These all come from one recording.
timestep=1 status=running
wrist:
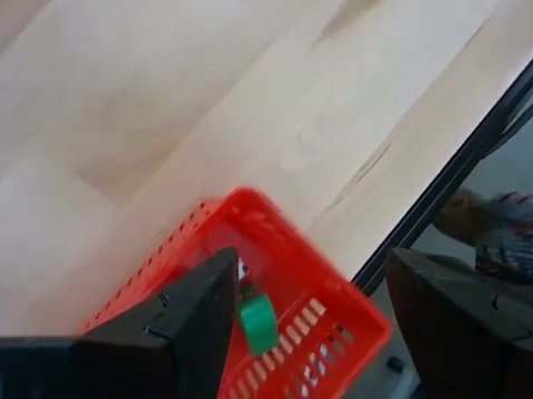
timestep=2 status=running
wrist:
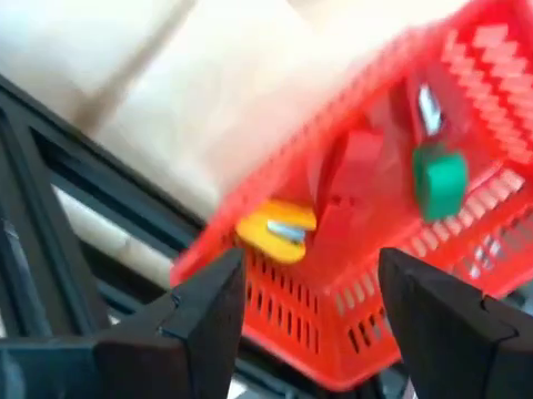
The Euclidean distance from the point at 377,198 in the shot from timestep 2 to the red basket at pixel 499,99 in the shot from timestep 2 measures 7.4cm.
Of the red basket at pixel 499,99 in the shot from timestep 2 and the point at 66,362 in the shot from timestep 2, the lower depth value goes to the point at 66,362 in the shot from timestep 2.
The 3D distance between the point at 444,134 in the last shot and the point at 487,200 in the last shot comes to 4.3cm.
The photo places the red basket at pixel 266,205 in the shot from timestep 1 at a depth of 13.6cm.
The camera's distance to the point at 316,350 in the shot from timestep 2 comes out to 18.8cm.
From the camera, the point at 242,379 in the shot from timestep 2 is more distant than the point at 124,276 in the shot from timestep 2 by 3.6cm.
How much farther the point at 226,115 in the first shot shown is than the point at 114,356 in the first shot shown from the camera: 14.2cm.
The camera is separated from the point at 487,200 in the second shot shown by 18.3cm.
